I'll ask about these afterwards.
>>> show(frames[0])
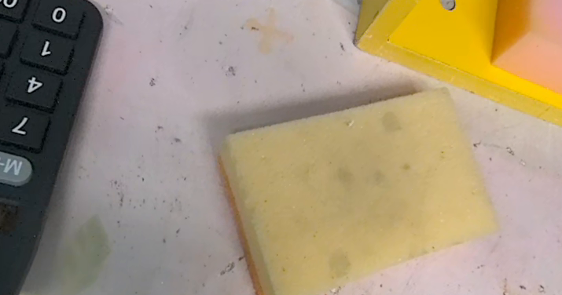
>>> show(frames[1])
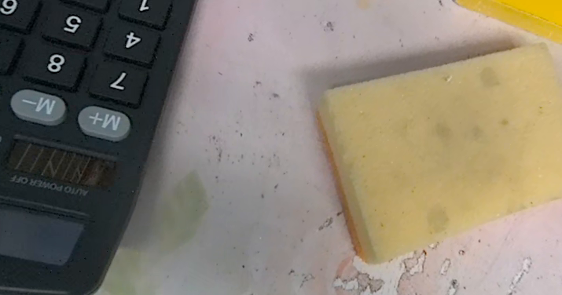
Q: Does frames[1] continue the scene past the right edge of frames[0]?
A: no
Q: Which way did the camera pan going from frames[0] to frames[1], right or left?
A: left
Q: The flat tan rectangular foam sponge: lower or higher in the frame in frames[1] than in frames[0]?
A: higher
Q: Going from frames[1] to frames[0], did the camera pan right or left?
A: right
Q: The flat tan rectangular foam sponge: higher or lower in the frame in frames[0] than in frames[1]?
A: lower
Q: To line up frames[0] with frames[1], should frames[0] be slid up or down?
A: up
